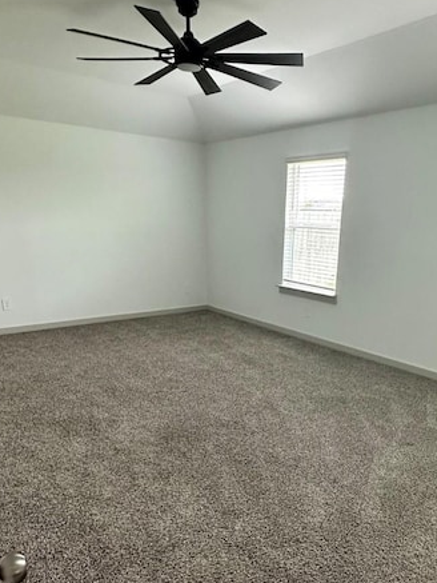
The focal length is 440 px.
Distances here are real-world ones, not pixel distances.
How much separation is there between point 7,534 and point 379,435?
2247 millimetres

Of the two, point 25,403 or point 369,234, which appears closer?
point 25,403

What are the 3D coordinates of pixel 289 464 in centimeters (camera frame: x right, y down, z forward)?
(43, 106, 249)

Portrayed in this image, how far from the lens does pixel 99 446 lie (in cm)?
274

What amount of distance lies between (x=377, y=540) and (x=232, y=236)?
457 centimetres

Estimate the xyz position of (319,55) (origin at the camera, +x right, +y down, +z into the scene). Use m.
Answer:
(0.81, -1.75, 3.74)

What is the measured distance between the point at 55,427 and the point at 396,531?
2.25 m

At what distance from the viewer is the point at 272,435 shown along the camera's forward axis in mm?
2850

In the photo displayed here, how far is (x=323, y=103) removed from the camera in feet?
14.2

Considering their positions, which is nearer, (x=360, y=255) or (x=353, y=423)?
(x=353, y=423)

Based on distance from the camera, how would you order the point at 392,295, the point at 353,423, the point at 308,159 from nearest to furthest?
1. the point at 353,423
2. the point at 392,295
3. the point at 308,159

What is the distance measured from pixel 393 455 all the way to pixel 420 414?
735 millimetres

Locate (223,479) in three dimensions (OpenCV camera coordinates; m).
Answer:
(0.03, 1.08, 2.36)

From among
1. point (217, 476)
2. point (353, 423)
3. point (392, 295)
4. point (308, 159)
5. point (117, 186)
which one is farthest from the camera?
point (117, 186)

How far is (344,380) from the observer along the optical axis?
383cm

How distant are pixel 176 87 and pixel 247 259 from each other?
6.52 ft

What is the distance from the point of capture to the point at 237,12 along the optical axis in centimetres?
313

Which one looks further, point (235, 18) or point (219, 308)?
point (219, 308)

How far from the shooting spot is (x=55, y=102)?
5.00 metres

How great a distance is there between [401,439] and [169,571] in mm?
1806

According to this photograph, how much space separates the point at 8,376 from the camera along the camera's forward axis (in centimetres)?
393

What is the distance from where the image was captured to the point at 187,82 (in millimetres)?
4731

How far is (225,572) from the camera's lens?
1683mm
